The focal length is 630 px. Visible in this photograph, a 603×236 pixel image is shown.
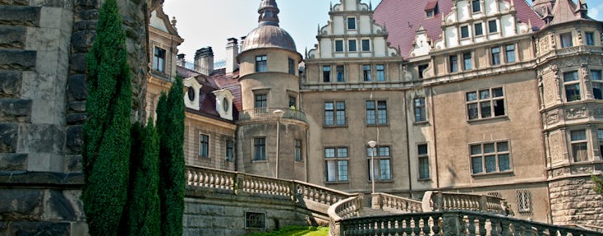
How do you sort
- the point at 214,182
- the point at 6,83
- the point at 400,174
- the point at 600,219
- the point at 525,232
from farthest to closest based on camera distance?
the point at 400,174 → the point at 600,219 → the point at 214,182 → the point at 525,232 → the point at 6,83

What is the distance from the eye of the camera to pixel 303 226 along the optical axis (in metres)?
23.6

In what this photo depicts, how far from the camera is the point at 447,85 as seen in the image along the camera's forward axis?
3827cm

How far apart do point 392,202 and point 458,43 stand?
15.7 metres

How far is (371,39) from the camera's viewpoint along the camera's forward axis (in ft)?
130

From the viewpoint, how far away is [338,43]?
39.7 metres

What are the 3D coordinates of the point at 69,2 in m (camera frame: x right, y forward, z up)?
(-4.04, 11.00, 2.00)

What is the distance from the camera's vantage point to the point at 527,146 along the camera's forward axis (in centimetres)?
3555

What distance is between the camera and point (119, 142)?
9.99m

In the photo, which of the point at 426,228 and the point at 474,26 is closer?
the point at 426,228

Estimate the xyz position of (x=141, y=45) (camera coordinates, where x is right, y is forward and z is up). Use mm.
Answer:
(-3148, 12449, 1425)

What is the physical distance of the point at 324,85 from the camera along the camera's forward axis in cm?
3937

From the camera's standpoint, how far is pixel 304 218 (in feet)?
79.5

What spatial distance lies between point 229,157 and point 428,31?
15.5m

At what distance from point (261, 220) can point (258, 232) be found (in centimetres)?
48

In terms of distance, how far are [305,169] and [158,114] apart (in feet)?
86.4

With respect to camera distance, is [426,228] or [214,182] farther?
[214,182]

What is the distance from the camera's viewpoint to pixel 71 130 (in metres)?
10.4

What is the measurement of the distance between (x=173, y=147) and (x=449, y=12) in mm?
31094

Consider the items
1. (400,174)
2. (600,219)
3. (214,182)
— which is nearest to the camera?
(214,182)

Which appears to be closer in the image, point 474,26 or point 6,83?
point 6,83

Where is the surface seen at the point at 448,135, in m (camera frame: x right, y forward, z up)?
(8.85, 37.89, -1.04)

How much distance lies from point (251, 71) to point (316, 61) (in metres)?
4.23
